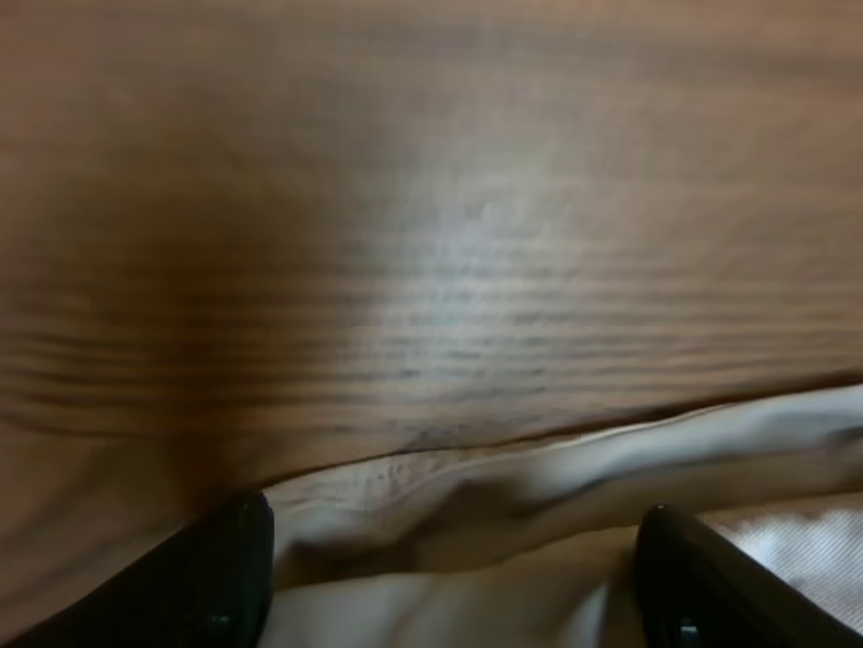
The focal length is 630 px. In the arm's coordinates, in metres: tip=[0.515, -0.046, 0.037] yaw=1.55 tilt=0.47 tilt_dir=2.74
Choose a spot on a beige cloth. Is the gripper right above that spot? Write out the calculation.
Beige cloth: pixel (451, 549)
Going straight down, the gripper lands at: (418, 452)
Gap right in the image ~ 0.006 m
Gap up in the image ~ -0.021 m
Image right, in the arm's axes = (cos(yaw), sin(yaw)) = (cos(1.55), sin(1.55)) = (0.021, 1.000)
Image up, in the arm's axes = (-sin(yaw), cos(yaw)) = (-1.000, 0.021)
Move = gap right * image right + gap up * image up = 0.006 * (0.021, 1.000) + (-0.021) * (-1.000, 0.021) = (0.021, 0.006) m
Target = tip + move = (0.515, -0.046) + (0.021, 0.006) = (0.536, -0.040) m
Length of the move = sqrt(0.021**2 + 0.006**2) = 0.022 m
Lined up (within 0.02 m)? 0.022 >= 0.02, so no
